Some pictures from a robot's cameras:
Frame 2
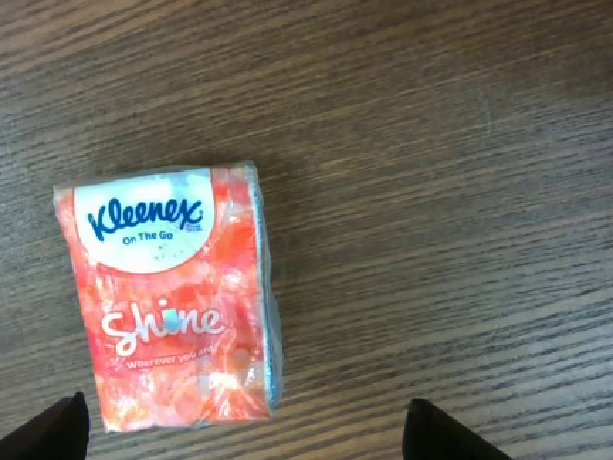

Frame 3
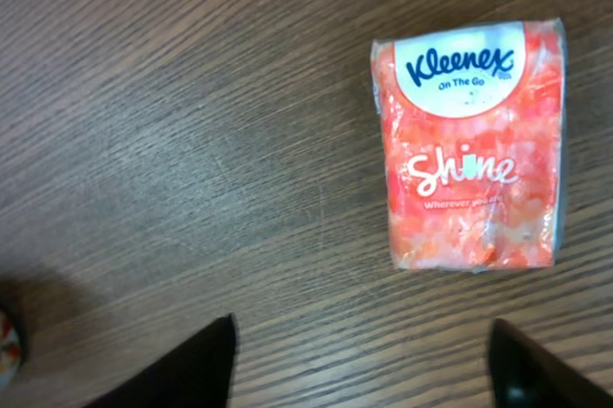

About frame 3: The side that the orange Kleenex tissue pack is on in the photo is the right.
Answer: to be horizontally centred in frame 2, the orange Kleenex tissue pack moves right.
